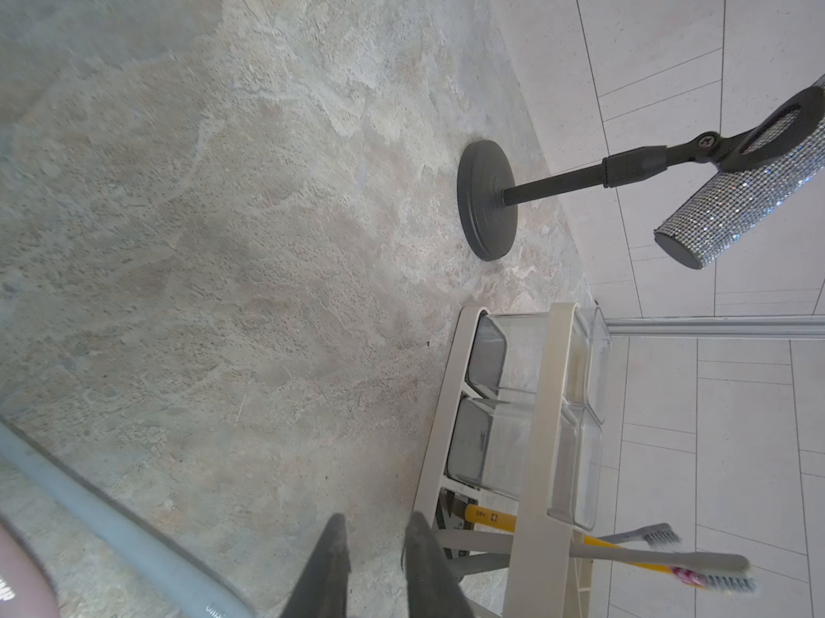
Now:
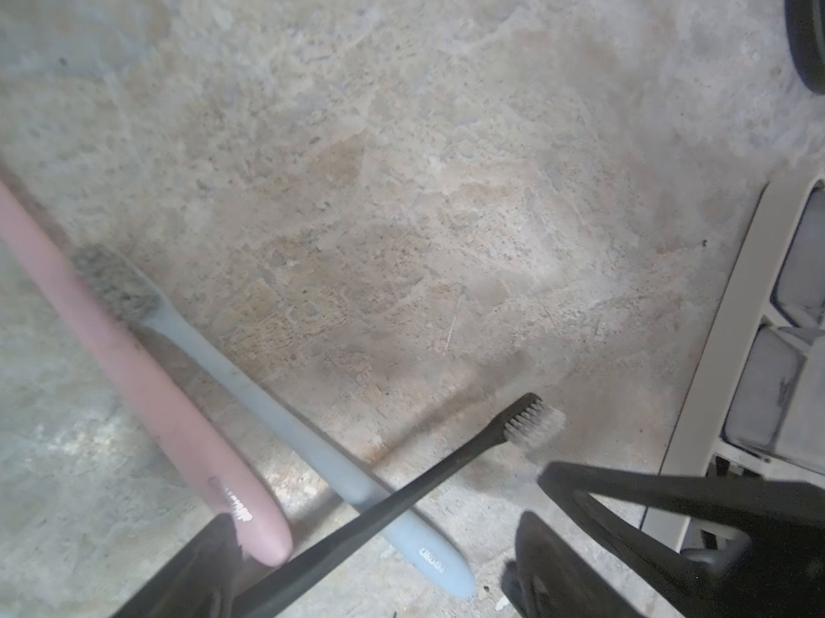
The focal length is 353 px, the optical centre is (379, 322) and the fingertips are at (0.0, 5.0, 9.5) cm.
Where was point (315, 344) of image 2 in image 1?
[111, 420]
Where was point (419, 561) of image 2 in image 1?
out of view
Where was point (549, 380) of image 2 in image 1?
[324, 441]
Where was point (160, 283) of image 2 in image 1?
out of view
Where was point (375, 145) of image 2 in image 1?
[181, 268]
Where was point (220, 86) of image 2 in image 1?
[40, 215]
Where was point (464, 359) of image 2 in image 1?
[252, 428]
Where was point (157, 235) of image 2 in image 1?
out of view
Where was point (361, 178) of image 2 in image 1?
[166, 290]
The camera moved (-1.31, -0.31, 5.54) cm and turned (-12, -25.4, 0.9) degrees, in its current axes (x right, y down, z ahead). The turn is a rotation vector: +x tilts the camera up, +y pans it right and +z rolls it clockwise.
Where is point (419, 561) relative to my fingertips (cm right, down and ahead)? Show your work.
In image 1: out of view, so can't triangulate
Estimated depth ≈ 14.3 cm
Right of the camera ≈ 1.6 cm
Down from the camera ≈ 9.0 cm
From the fingertips = (right, down, depth) − fingertips = (1.6, 9.0, 14.3) − (0.0, 5.0, 9.5) = (1.6, 4.0, 4.8) cm
Between the fingers? no
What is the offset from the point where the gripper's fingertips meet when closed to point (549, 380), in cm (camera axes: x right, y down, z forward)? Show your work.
In image 1: (324, 441)
Lens distortion: small
Without the rotation = (324, 441) rotated by (12, 25.4, -0.9) degrees = (485, 364)
Shift in x = 485 − 549 = -64 px
Pixels from centre = 485 − 379 = 106 px
Depth = (focal length × move right − pixels from centre × move ahead) ÷ shift = (353 × (-1.31) − 106 × 5.54) ÷ (-64) = (-462.43 − 587.24) ÷ (-64) = -1049.67 ÷ (-64) = 16.4 cm
Right of the camera ≈ 7.9 cm
Down from the camera ≈ 2.5 cm
From the fingertips = (right, down, depth) − fingertips = (7.9, 2.5, 16.4) − (0.0, 5.0, 9.5) = (7.9, -2.5, 6.9) cm
Between the fingers? no
